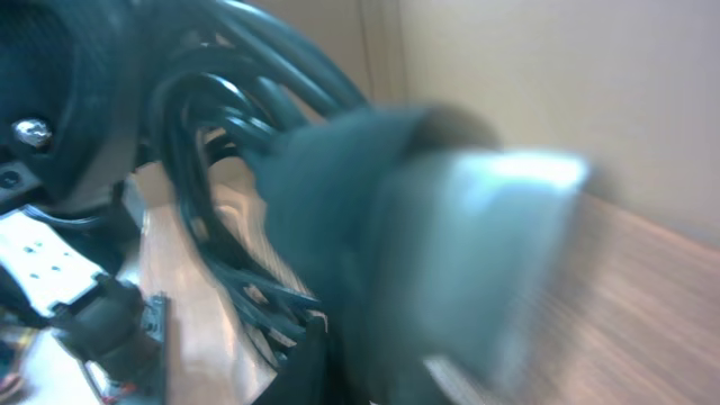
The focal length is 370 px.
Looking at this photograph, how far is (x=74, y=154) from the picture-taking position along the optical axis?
0.091 m

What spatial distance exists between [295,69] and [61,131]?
60mm

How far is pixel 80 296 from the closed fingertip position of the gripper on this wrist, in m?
0.436

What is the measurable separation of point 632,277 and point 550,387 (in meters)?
0.215

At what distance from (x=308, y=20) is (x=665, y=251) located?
2.773 feet

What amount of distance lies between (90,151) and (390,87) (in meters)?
1.020

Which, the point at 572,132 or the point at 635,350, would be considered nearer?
the point at 635,350

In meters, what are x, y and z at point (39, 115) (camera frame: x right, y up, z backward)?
(-0.079, 0.022, -0.090)

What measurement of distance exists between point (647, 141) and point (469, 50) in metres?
0.394

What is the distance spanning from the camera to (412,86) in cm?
104.5

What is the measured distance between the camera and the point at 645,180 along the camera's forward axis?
0.567 metres

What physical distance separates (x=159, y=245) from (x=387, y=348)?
82.4 cm

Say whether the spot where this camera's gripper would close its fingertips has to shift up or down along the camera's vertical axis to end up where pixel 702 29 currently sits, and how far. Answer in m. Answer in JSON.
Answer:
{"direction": "up", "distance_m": 0.244}

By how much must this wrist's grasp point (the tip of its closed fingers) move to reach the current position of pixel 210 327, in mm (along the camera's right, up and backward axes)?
(-221, -157, -458)

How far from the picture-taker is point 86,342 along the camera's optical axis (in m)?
0.397

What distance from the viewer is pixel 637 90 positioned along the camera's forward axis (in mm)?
528

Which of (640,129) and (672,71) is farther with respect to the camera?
(640,129)

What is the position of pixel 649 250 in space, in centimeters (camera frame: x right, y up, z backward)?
(42.4, -7.0, -52.2)

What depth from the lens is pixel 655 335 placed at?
0.418 metres

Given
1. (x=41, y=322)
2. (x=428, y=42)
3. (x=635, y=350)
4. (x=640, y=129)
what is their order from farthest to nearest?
(x=428, y=42) > (x=640, y=129) > (x=635, y=350) > (x=41, y=322)

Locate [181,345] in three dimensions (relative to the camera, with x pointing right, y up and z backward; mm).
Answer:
(-257, -212, -534)

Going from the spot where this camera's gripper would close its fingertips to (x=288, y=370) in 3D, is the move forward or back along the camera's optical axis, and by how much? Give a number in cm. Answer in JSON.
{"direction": "back", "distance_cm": 3.0}

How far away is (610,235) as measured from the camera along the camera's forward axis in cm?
55.9

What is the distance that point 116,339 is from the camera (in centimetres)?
42.5

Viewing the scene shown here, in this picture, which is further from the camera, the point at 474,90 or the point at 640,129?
the point at 474,90

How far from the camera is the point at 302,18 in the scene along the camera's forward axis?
0.881 metres

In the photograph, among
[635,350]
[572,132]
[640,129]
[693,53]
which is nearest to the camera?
[635,350]
